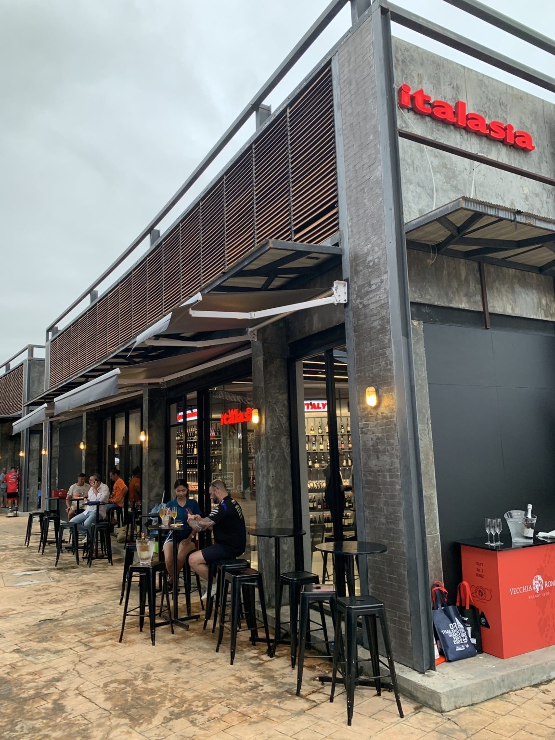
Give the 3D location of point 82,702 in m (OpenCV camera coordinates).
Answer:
(-1.39, 2.38, 3.80)

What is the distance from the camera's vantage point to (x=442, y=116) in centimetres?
524

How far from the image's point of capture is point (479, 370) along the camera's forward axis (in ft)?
17.0

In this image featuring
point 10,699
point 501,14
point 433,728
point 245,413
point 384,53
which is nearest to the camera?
point 433,728

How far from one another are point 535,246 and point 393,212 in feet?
5.43

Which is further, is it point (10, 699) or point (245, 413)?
point (245, 413)

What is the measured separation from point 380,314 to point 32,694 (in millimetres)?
3998

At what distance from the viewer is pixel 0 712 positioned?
3695 mm

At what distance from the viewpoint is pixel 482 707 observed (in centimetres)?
353

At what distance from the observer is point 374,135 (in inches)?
185

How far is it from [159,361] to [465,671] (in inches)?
203

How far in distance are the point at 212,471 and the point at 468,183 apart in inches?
222

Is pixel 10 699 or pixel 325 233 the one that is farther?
pixel 325 233

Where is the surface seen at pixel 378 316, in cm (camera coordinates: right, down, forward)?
(86, -45, 450)

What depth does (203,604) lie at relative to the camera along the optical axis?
639 cm

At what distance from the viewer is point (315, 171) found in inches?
221

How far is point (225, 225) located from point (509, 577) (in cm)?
574

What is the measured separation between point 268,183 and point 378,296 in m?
2.79

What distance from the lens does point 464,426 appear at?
4941 mm

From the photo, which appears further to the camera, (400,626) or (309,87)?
(309,87)

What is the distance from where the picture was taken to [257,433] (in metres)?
6.36

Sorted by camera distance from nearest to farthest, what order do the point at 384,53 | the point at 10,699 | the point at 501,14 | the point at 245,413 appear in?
the point at 10,699, the point at 384,53, the point at 501,14, the point at 245,413

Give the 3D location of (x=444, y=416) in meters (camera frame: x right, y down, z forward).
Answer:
(1.52, 0.42, 4.82)
